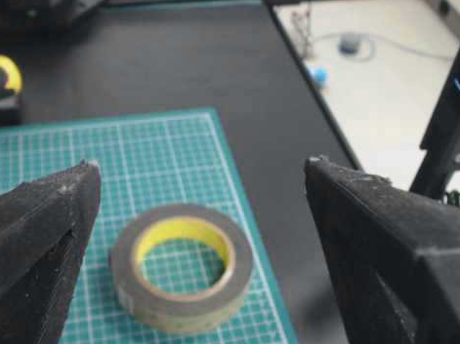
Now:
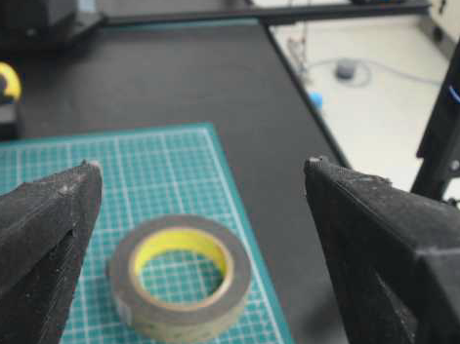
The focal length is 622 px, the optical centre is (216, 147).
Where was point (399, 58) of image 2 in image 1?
[405, 33]
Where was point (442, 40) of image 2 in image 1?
[449, 14]
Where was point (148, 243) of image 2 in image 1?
[150, 232]
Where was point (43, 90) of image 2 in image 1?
[45, 73]
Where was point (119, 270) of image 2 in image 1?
[121, 260]
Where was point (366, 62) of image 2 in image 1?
[371, 37]
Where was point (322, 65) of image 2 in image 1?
[327, 39]
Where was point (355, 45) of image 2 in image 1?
[360, 18]
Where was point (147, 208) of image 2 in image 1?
[150, 195]
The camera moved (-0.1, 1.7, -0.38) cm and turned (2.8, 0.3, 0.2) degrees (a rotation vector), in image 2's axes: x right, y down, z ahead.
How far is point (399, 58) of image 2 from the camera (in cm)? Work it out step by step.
Same point in image 1: (405, 33)
Lens distortion: small
With the camera's turn undone = (405, 33) rotated by (-2.8, -0.3, -0.2) degrees = (400, 64)
Parallax in y = 64 - 58 = 6 px, too small to triangulate
Depth by eye ≈ 226.8 cm
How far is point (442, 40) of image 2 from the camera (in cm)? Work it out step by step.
Same point in image 1: (449, 14)
Lens distortion: small
With the camera's turn undone = (449, 14) rotated by (-2.8, -0.3, -0.2) degrees = (443, 45)
Parallax in y = 45 - 40 = 5 px, too small to triangulate
Depth by eye ≈ 230.8 cm
